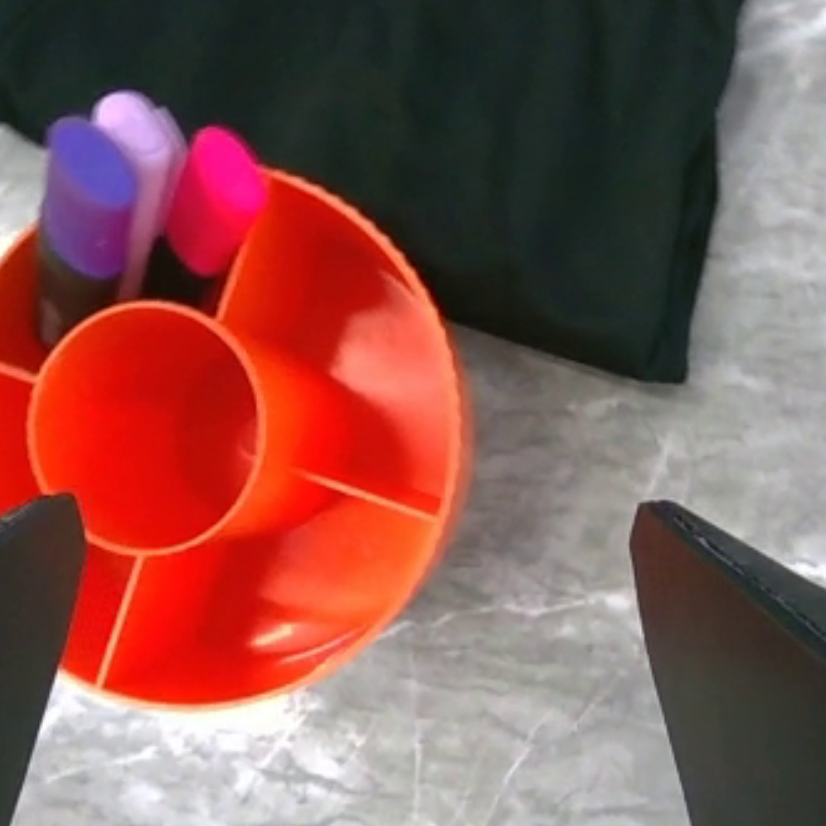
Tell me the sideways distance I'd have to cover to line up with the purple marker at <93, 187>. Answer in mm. Left: 60mm
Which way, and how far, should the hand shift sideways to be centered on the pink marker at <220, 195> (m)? Left: 0.037m
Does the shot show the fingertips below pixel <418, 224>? Yes
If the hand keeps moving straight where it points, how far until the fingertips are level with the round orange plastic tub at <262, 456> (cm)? 5.8cm
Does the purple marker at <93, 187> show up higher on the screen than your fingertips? Yes
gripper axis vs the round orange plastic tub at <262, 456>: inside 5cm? No
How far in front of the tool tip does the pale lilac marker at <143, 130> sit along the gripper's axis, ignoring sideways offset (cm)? 11.7cm
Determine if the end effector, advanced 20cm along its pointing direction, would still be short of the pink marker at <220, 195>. No
